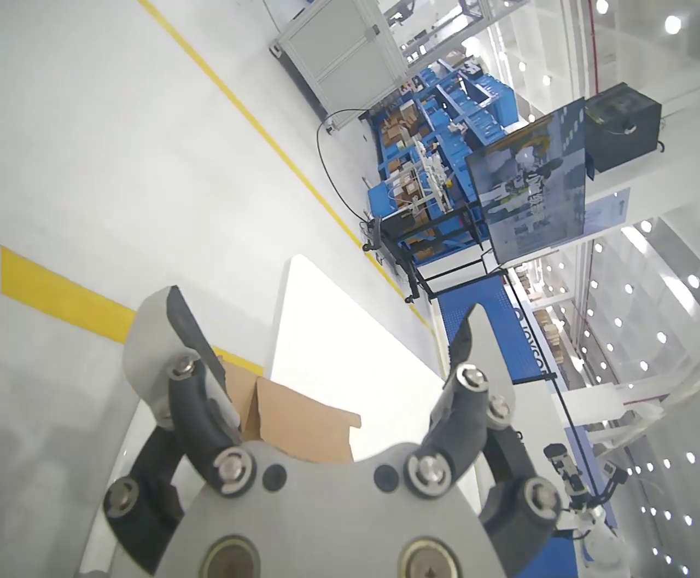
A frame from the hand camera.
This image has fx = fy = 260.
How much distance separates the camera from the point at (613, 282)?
4241 millimetres or so.
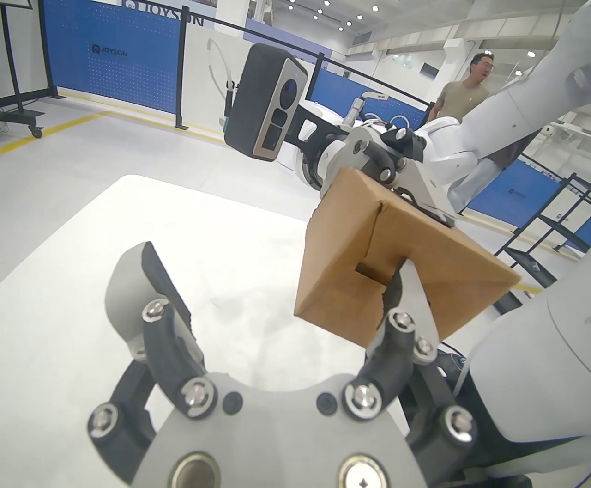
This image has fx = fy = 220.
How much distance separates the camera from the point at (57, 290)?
289 millimetres or so.
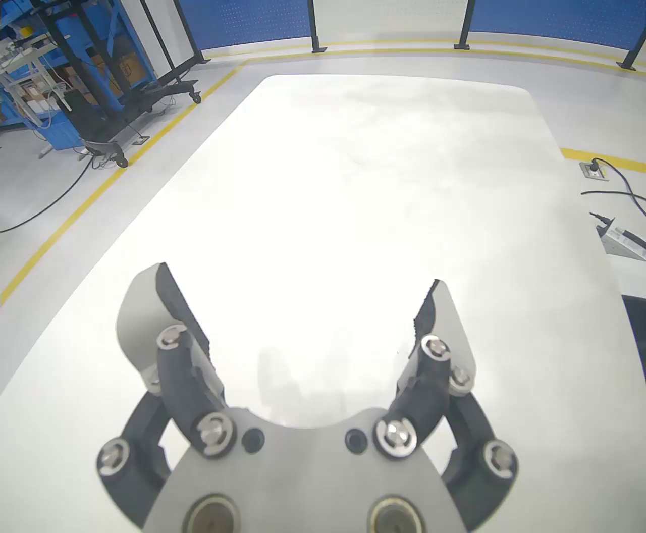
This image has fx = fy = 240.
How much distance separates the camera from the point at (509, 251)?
256 millimetres or so.
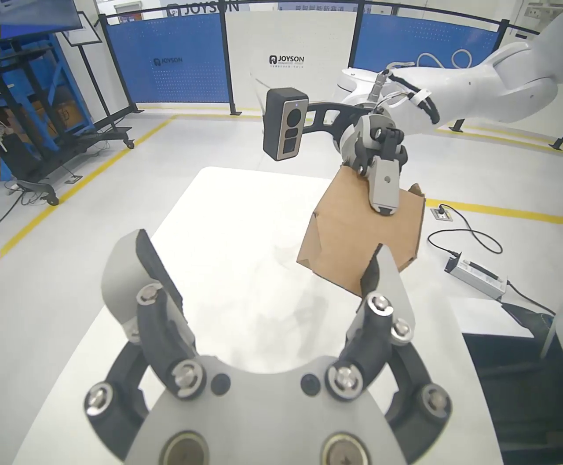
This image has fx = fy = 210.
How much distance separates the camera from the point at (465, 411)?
253 millimetres or so.
